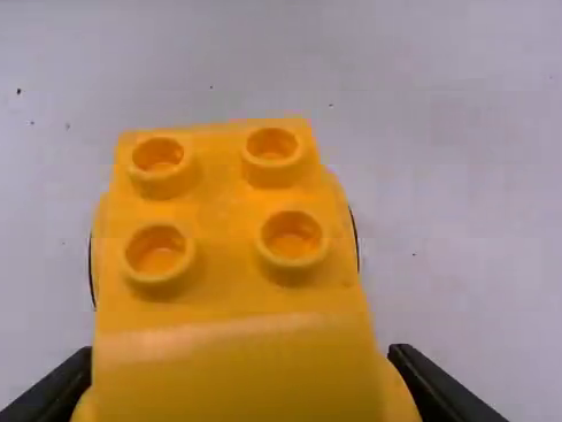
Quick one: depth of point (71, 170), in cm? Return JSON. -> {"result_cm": 14.9}
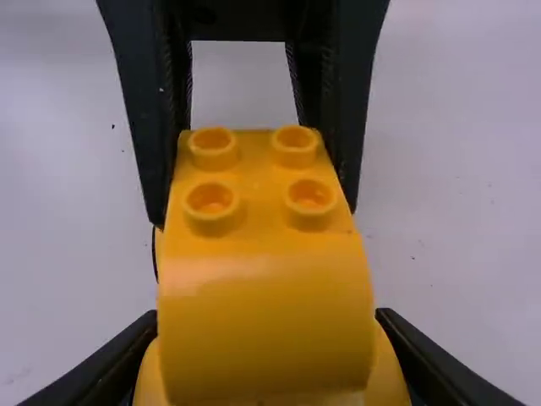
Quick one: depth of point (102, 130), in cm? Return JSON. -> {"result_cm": 18.0}
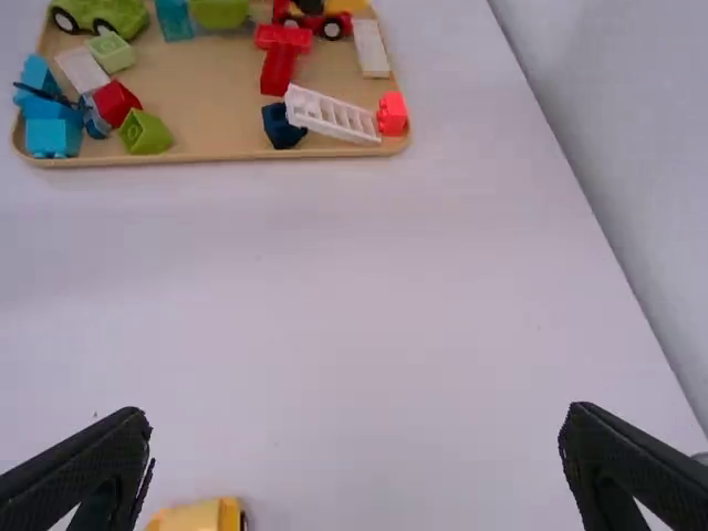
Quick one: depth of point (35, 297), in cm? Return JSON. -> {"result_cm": 33.6}
